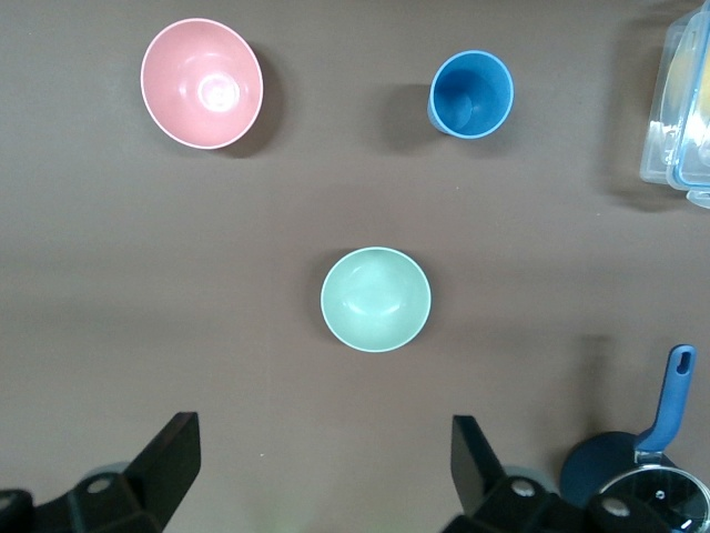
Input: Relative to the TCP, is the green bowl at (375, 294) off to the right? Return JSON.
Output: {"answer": true}
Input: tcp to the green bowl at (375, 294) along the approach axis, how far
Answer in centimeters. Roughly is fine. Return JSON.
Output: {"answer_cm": 42}
